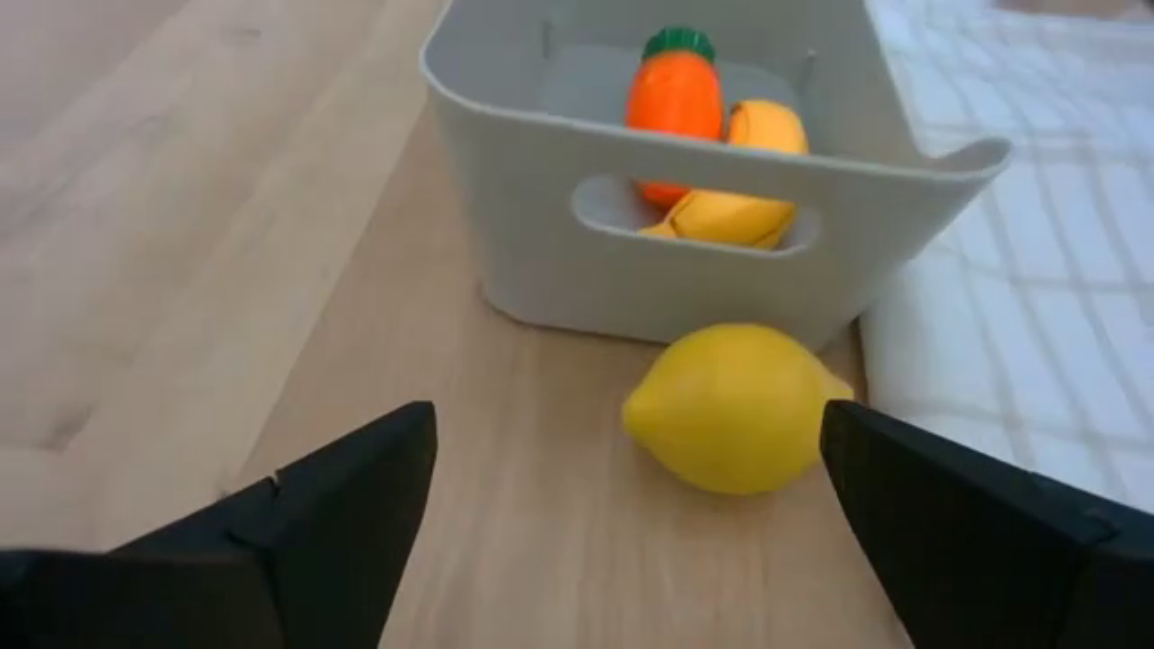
1. What's the actual width across the lemon near column 734, row 390?
A. 8.6 cm
B. 17.2 cm
C. 4.3 cm
D. 34.4 cm
C
2. What's the depth to the lemon near column 734, row 390?
A. 18.8 cm
B. 13.1 cm
B
